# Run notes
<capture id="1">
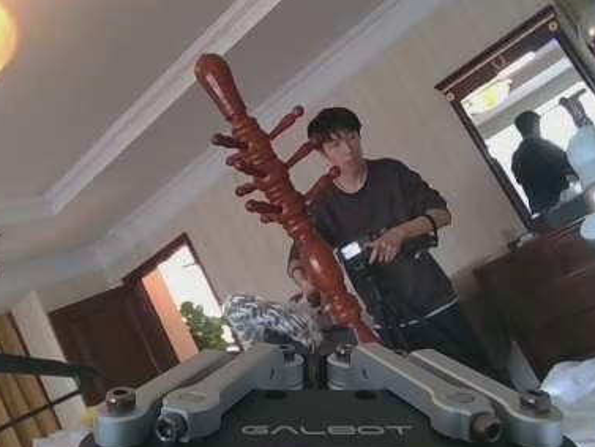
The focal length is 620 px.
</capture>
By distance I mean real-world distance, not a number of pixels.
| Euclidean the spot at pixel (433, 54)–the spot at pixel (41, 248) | 3.39 meters. |
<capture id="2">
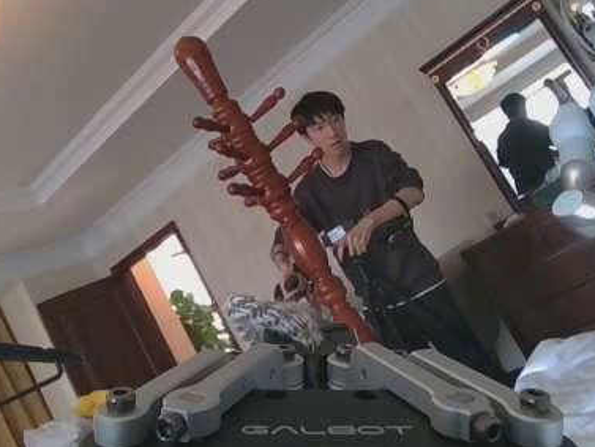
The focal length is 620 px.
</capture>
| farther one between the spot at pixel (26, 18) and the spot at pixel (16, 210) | The spot at pixel (16, 210). |
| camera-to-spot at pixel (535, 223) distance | 3.10 meters. |
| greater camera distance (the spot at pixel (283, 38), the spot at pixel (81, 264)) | The spot at pixel (81, 264). |
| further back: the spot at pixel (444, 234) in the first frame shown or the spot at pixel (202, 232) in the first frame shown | The spot at pixel (202, 232) in the first frame shown. |
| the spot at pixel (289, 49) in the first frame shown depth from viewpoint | 3.68 meters. |
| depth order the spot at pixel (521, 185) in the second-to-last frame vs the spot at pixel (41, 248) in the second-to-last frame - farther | The spot at pixel (41, 248) in the second-to-last frame. |
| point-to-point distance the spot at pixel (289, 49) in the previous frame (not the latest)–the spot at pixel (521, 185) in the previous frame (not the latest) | 1.55 meters. |
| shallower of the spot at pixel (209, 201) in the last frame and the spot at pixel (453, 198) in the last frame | The spot at pixel (453, 198) in the last frame. |
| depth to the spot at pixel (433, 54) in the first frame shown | 3.68 meters. |
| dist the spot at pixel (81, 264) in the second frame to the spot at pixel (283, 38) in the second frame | 2.94 meters. |
